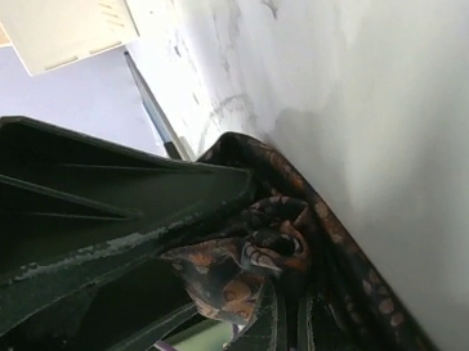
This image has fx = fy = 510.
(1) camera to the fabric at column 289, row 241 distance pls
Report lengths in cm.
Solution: 13.3 cm.
